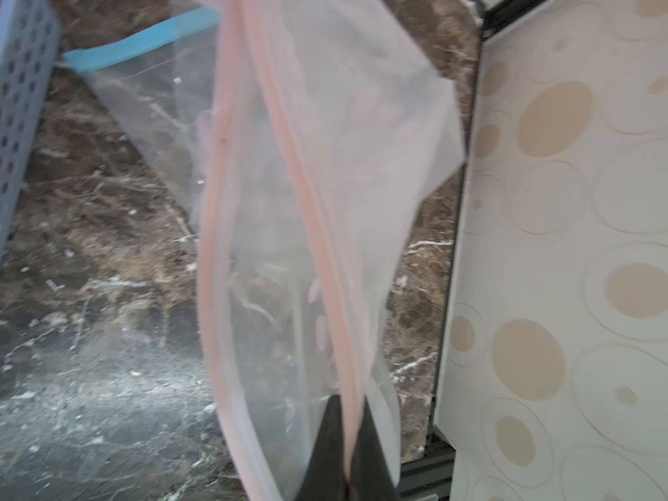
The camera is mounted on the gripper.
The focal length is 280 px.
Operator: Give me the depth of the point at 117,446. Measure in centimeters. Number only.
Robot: 27.2
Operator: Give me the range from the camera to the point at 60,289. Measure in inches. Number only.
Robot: 9.9
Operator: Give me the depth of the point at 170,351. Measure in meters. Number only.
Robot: 0.287
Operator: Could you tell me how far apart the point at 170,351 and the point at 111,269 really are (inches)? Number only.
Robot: 3.5
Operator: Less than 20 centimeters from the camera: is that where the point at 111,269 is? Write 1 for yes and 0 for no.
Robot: 0
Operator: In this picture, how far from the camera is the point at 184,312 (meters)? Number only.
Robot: 0.291
